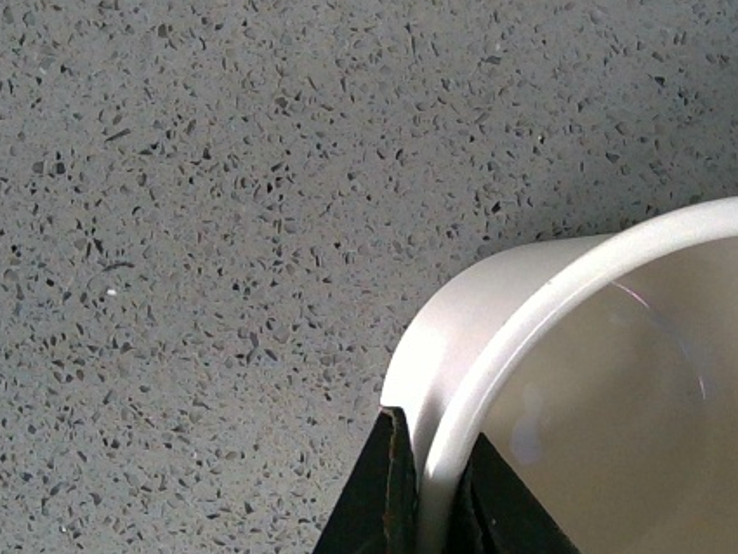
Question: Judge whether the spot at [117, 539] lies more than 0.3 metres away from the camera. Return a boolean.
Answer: False

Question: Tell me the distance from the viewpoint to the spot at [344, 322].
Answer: Depth: 0.165 metres.

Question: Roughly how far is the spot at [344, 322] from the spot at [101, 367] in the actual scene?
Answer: My estimate is 0.058 metres.

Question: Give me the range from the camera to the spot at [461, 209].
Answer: It's 0.168 metres away.

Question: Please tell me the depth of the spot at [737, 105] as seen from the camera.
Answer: 0.173 metres from the camera.

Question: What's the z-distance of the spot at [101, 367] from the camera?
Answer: About 0.161 metres from the camera.

